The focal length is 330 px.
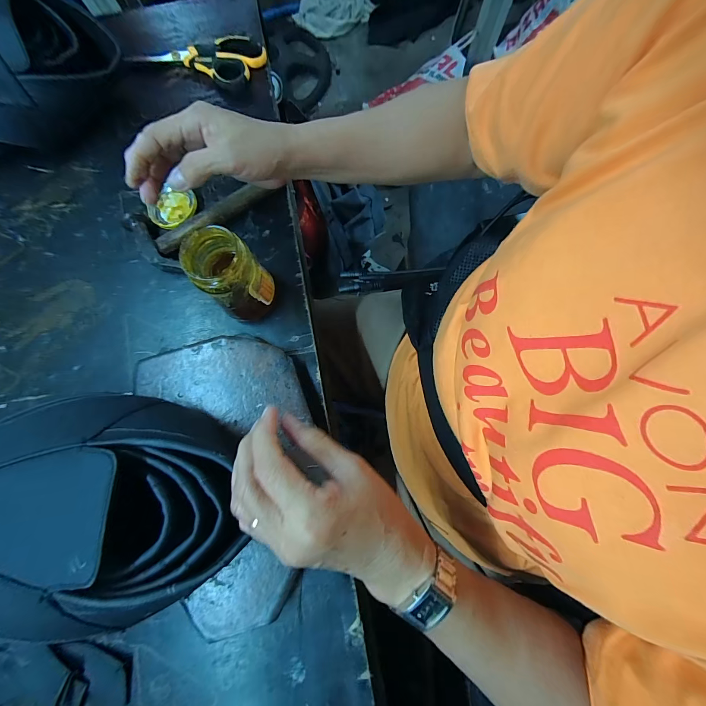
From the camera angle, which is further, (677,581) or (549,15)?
(549,15)

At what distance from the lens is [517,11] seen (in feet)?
4.04

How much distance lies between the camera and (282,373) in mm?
337

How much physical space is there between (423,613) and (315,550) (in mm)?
93

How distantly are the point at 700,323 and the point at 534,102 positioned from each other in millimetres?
191

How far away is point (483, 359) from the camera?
241mm

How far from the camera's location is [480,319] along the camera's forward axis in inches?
9.61

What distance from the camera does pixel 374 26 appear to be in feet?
4.27

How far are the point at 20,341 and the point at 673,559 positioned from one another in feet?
1.92

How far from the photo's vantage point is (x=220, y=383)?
0.34 metres

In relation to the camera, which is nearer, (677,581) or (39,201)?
(677,581)

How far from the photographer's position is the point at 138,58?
450mm

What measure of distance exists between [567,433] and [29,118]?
0.61m

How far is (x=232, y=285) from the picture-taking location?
29.3cm

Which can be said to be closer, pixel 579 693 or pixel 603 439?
pixel 603 439

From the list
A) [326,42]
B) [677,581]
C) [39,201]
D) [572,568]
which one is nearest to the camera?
[677,581]

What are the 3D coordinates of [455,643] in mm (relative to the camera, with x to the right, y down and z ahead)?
(69, 196, 220)

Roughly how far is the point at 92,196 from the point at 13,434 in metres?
0.31

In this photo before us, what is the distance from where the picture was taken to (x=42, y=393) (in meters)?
0.36

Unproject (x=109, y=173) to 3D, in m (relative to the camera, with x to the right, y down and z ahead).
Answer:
(-0.313, -0.230, 0.419)

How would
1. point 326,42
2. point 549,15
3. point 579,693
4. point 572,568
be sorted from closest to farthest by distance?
point 572,568, point 579,693, point 549,15, point 326,42

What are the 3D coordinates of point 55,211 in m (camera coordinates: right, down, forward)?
(-0.373, -0.178, 0.409)

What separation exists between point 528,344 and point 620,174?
3.90 inches
